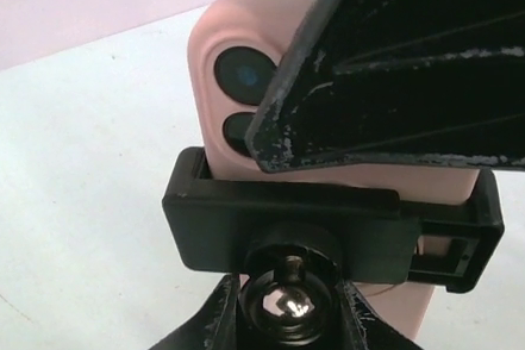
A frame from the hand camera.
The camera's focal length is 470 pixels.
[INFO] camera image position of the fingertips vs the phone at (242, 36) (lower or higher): lower
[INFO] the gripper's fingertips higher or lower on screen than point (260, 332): higher
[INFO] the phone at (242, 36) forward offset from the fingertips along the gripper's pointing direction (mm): 19
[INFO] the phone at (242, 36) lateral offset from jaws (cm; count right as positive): -1
